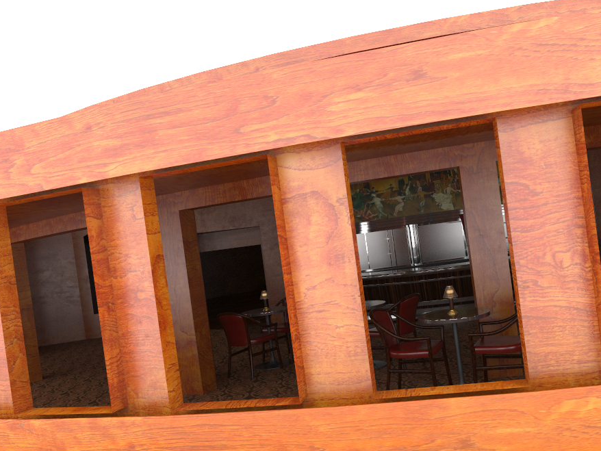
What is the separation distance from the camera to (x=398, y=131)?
345 centimetres

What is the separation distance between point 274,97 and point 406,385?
11.7 feet

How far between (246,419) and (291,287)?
81 centimetres

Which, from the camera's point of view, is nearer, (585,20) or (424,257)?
(585,20)

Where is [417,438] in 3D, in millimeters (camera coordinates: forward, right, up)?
(3221, 630, -1149)

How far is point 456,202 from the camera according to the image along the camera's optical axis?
15.2 metres

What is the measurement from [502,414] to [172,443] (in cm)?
192

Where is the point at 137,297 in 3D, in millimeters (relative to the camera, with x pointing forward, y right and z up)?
(3942, -1048, -465)

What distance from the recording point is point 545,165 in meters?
3.29

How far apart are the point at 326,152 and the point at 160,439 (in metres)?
1.99

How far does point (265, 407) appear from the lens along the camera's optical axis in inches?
144

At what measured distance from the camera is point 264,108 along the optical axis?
11.2ft

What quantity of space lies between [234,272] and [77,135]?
80.0 ft

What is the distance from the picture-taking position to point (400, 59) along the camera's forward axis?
10.6 feet

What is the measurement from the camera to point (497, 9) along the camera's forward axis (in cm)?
581

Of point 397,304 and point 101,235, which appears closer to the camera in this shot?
point 101,235

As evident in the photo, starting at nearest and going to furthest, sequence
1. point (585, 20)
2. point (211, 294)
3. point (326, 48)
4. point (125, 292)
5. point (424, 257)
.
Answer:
1. point (585, 20)
2. point (125, 292)
3. point (326, 48)
4. point (424, 257)
5. point (211, 294)

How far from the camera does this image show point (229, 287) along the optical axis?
27.8 m

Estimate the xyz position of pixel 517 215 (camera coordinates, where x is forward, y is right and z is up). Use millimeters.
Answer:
(3316, 1200, 53)

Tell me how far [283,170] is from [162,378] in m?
1.55

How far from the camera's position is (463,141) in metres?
5.53

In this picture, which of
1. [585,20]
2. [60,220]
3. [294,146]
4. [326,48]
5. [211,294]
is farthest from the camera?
[211,294]

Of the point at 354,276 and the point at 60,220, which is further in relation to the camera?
the point at 60,220
